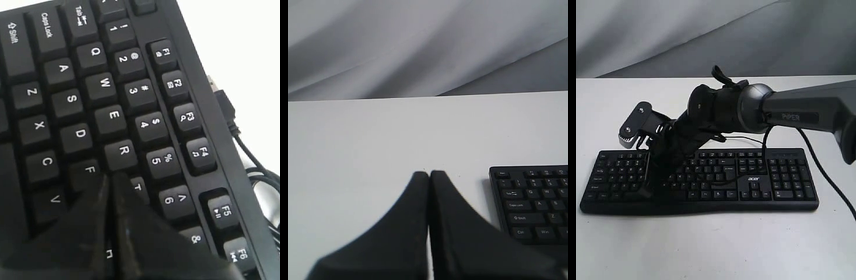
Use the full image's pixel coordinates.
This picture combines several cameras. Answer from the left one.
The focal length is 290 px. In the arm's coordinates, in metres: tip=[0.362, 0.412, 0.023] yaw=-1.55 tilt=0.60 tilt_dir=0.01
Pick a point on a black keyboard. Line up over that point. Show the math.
Black keyboard: at (37, 88)
Going straight down, the gripper lands at: (109, 208)
Gap right in the image ≈ -0.039 m
Gap up in the image ≈ 0.059 m
Image right, in the arm's axes = (cos(yaw), sin(yaw)) = (cos(-1.55), sin(-1.55)) = (0.021, -1.000)
Image up, in the arm's axes = (-sin(yaw), cos(yaw)) = (1.000, 0.021)
Move = gap right · image right + gap up · image up = -0.039 · (0.021, -1.000) + 0.059 · (1.000, 0.021) = (0.058, 0.040) m
Target = tip + move = (0.362, 0.412) + (0.058, 0.040) = (0.420, 0.452) m
Length of the move = √(0.058² + 0.040²) = 0.070 m
Lined up before the move (within 0.02 m)? 0.070 ≥ 0.02, so no
